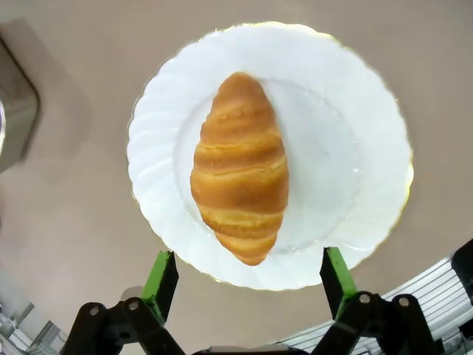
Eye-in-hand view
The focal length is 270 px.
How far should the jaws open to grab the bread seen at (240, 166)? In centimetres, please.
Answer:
Around 6.3 cm across.
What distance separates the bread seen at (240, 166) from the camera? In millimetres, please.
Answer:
159 mm from the camera.
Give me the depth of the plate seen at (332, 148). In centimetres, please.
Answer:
It's about 18.0 cm away.
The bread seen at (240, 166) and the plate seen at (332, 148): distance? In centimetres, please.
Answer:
Around 7.1 cm.
